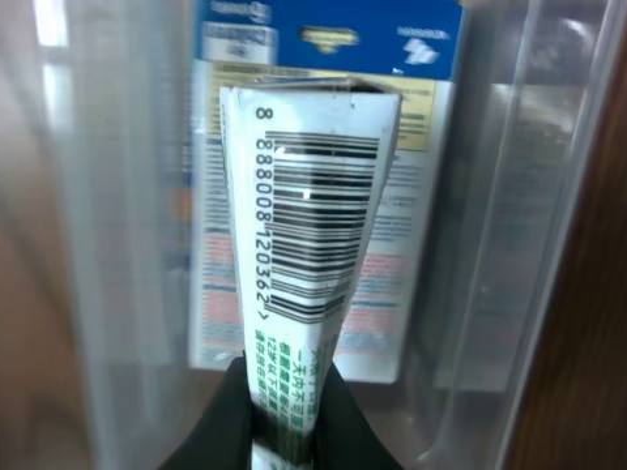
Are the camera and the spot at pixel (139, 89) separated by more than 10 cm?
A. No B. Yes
B.

